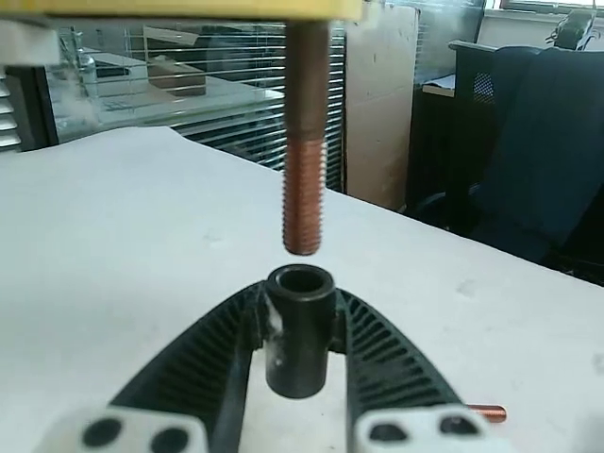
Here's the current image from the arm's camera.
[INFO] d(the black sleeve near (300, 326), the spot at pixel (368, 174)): 1159 mm
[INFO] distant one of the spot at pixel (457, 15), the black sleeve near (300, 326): the spot at pixel (457, 15)
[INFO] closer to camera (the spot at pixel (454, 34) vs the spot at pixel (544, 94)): the spot at pixel (544, 94)
